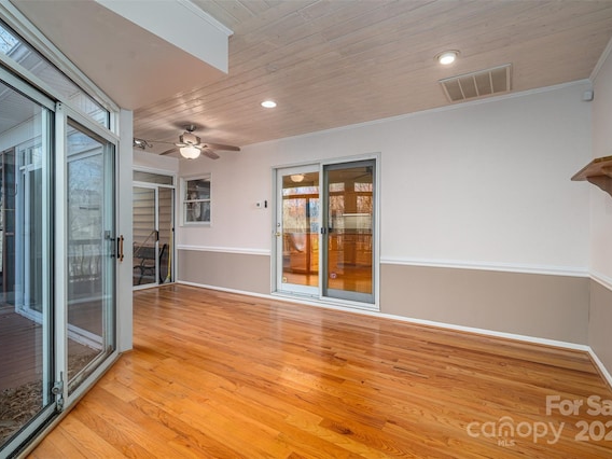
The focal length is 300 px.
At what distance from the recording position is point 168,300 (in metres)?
5.03

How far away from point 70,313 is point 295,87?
9.14 feet

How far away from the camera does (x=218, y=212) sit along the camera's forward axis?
5.78m

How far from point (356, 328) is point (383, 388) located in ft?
4.42

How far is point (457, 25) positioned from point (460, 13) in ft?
0.40

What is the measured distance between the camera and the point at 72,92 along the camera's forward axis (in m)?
2.18

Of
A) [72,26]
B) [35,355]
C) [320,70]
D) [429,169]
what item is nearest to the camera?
[72,26]

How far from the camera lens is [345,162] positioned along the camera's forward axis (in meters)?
4.37

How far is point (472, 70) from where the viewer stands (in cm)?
269

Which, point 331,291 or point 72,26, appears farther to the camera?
point 331,291

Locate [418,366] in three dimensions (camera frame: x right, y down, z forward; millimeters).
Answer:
(995, 1207, 2608)

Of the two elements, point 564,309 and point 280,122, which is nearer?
point 564,309

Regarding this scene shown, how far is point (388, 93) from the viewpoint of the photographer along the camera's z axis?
10.5ft

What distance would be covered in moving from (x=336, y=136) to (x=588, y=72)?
8.95 ft

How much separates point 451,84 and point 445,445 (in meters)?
3.00

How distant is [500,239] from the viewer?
128 inches

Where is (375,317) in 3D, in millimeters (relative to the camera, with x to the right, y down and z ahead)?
(945, 1182, 4010)

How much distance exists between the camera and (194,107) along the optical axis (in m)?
3.64

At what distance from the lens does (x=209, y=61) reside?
6.93 feet

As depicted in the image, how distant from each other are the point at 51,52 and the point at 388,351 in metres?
3.47

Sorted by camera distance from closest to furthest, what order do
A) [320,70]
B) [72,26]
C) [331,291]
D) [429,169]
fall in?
[72,26] < [320,70] < [429,169] < [331,291]

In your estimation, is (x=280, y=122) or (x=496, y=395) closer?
(x=496, y=395)

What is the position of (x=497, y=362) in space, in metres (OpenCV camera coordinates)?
(1.74, 1.20, 2.67)
